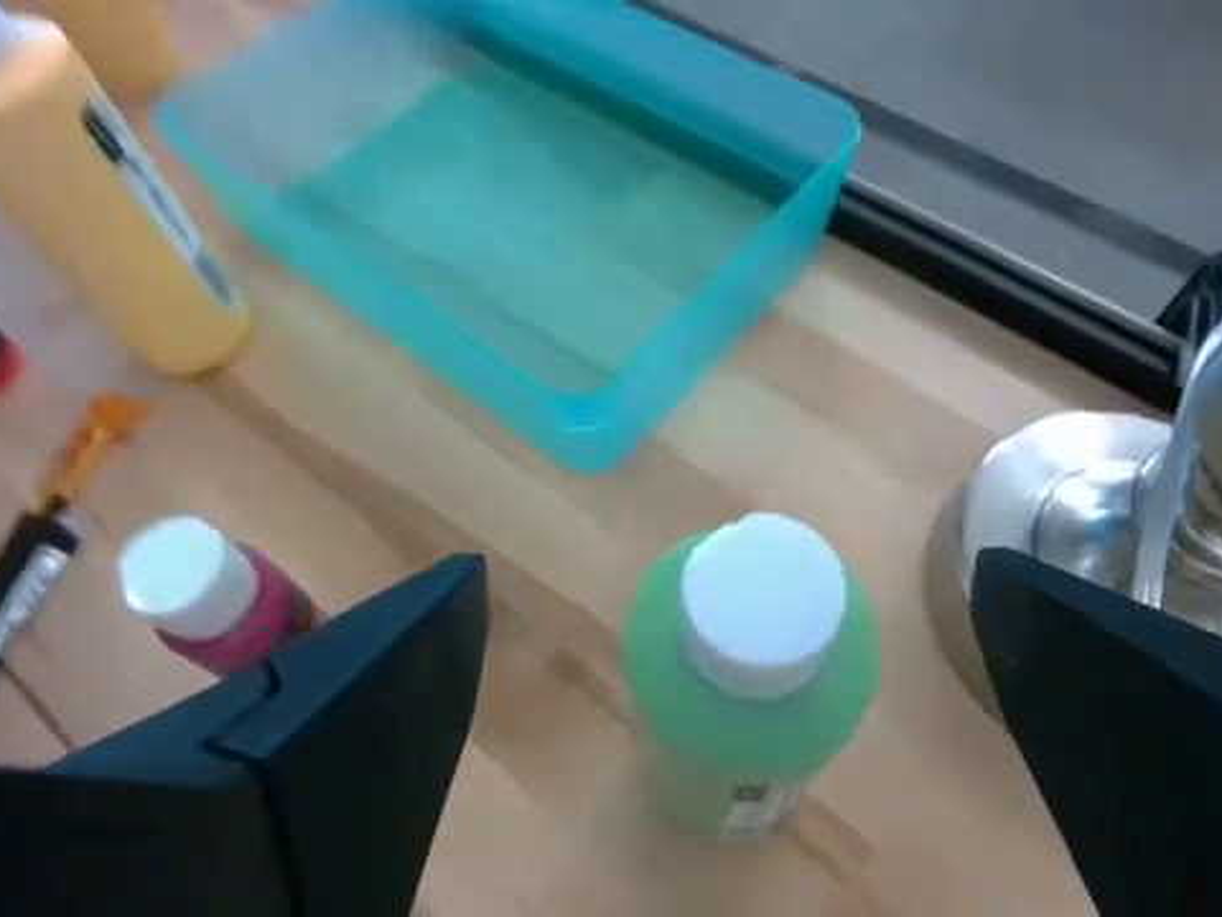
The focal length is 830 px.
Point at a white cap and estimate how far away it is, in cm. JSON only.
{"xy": [759, 607], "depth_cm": 13.5}
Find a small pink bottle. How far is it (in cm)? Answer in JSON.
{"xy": [207, 592], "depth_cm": 20.3}
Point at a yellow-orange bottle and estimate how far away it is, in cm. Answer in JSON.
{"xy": [82, 177], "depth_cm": 26.9}
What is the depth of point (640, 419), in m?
0.318
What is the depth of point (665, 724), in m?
0.154
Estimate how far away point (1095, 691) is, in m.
0.080
